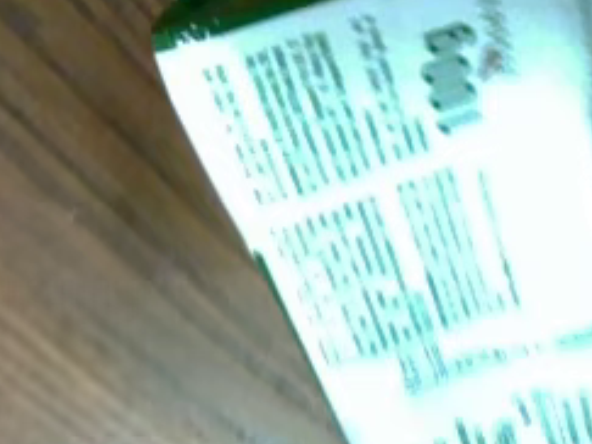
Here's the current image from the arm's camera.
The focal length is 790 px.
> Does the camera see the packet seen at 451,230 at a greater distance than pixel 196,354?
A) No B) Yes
A)
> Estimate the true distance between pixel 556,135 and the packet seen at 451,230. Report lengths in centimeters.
1.6cm
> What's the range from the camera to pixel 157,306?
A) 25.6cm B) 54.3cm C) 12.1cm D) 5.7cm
C)
